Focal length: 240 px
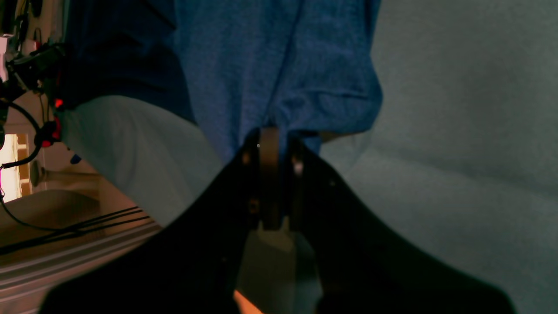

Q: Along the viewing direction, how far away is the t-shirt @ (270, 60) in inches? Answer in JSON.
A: {"value_in": 6.0}
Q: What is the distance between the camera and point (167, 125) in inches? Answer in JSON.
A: {"value_in": 10.9}
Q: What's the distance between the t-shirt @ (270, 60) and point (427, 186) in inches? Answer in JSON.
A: {"value_in": 4.7}
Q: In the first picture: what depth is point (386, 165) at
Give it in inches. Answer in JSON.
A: {"value_in": 5.6}
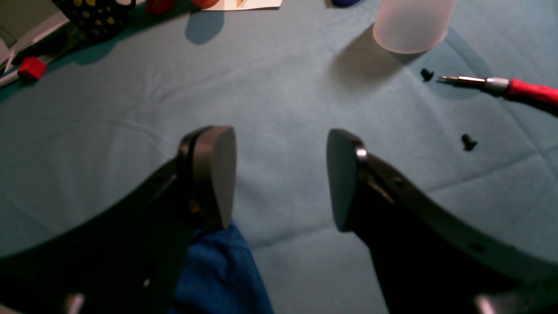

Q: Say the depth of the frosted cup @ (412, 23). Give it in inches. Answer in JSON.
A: {"value_in": 10.2}
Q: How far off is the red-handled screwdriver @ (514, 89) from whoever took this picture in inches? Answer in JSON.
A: {"value_in": 9.2}
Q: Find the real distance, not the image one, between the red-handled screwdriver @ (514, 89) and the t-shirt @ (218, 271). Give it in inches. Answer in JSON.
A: {"value_in": 13.3}
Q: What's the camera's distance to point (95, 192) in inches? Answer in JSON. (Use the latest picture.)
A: {"value_in": 11.4}
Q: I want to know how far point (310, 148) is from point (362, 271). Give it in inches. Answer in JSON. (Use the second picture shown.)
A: {"value_in": 5.0}
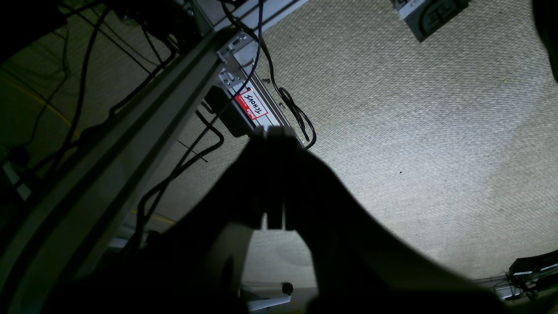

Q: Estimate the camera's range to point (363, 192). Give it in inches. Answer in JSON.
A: {"value_in": 32.0}
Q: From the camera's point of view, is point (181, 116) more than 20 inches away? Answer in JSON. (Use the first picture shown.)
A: {"value": false}
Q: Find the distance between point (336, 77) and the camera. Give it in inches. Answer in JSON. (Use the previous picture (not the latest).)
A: {"value_in": 11.4}
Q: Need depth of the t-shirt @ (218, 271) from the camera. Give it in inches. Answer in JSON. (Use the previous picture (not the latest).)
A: {"value_in": 8.6}
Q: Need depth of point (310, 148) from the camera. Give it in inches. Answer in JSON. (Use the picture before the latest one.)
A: {"value_in": 10.2}
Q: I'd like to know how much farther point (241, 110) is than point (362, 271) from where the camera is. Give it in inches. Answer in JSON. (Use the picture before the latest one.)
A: {"value_in": 3.6}
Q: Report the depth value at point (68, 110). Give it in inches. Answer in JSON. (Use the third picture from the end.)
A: {"value_in": 19.1}
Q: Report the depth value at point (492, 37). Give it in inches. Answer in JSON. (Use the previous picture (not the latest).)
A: {"value_in": 10.6}
